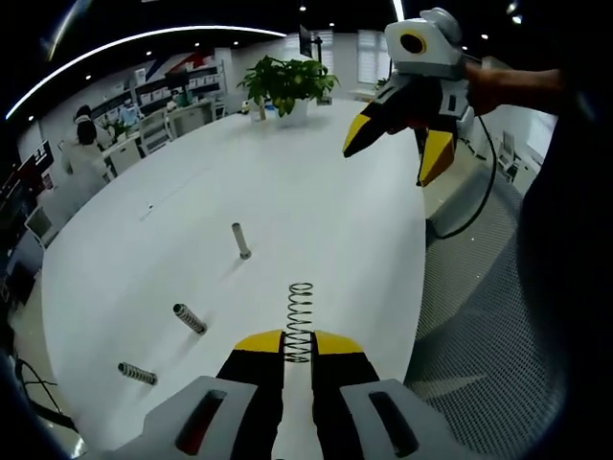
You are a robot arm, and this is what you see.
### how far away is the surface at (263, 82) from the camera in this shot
60.0 cm

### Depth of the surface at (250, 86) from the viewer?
65.1 cm

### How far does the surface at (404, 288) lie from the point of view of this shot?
23.7 cm

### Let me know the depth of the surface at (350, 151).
17.9 cm

